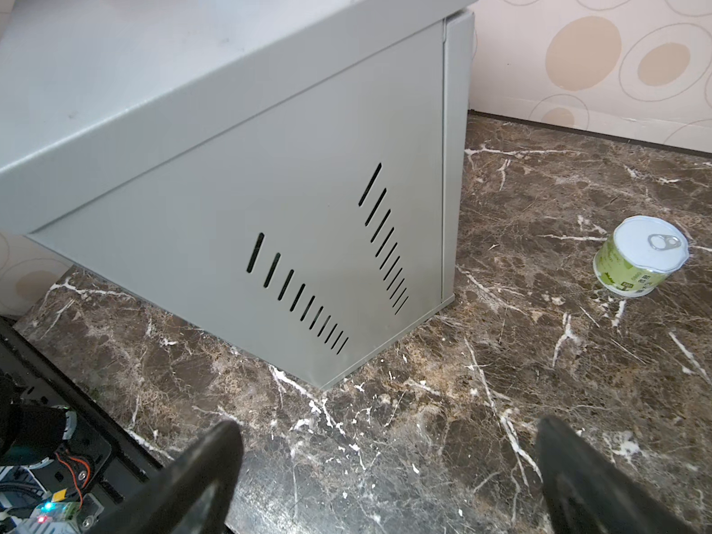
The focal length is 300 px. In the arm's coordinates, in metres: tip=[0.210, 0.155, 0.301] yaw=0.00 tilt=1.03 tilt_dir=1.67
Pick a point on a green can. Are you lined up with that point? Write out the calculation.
Green can: pixel (638, 255)
Spot straight below the gripper: (427, 453)
Error right in the image ≈ 0.261 m
Error up in the image ≈ 0.183 m
Image right, in the arm's axes = (cos(yaw), sin(yaw)) = (cos(0.00), sin(0.00)) = (1.000, 0.000)
Image up, in the arm's axes = (-sin(yaw), cos(yaw)) = (0.000, 1.000)
Move = error right · image right + error up · image up = 0.261 · (1.000, 0.000) + 0.183 · (0.000, 1.000) = (0.261, 0.183) m
Target = tip + move = (0.210, 0.155) + (0.261, 0.183) = (0.471, 0.338) m
Distance to move = √(0.261² + 0.183²) = 0.319 m
Lined up (within 0.02 m)? 0.319 ≥ 0.02, so no
